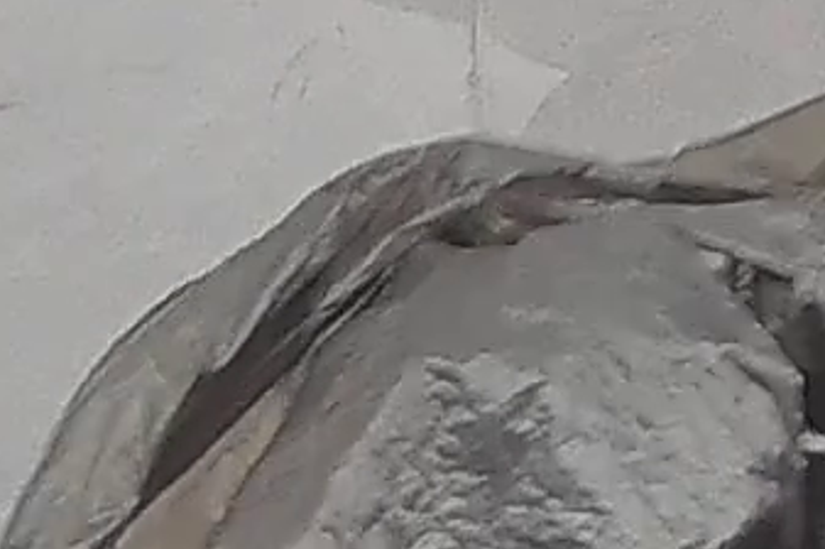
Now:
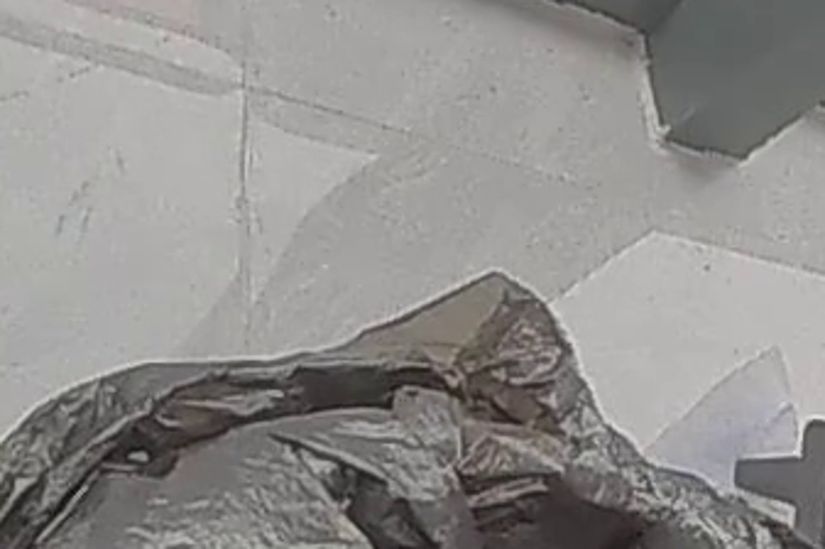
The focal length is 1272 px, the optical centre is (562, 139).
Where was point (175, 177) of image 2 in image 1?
[401, 48]
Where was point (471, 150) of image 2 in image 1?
[715, 40]
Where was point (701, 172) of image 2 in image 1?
out of view
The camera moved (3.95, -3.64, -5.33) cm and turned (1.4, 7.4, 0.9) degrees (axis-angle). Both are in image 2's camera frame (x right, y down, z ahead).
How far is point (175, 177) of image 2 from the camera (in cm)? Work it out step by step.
Match in image 1: (401, 48)
Lens distortion: too large to triangulate
Depth ≈ 51.2 cm
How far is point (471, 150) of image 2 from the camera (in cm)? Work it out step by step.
Match in image 1: (715, 40)
Lens distortion: small
Corrected for the turn = (715, 40) rotated by (-1.4, -7.4, -0.9) degrees = (549, 71)
Parallax in y = 71 − 150 = -79 px
Pixels from centre = 71 − 139 = -68 px
Depth = (focal length × move down − pixels from centre × move ahead) ÷ parallax = (1272 × (-3.64) − (-68) × (-5.33)) ÷ (-79) = (-4630.08 − 362.44) ÷ (-79) = -4992.52 ÷ (-79) = 63.2 cm
